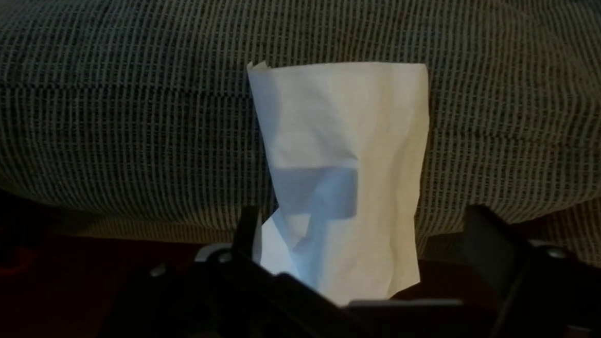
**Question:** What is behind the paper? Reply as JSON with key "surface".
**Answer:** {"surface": "dark ribbed fabric cushion"}

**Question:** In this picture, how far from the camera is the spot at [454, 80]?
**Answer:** about 10.5 in

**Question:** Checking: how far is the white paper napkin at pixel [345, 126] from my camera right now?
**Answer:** about 8.8 in

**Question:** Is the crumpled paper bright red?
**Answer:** No, it's white.

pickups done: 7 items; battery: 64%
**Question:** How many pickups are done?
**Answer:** 7 items

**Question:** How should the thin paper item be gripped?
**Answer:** Pinch it gently by an edge so it doesn't tear.

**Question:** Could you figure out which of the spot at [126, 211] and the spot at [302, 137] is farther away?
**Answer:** the spot at [126, 211]

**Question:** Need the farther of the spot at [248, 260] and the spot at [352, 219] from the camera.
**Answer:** the spot at [352, 219]

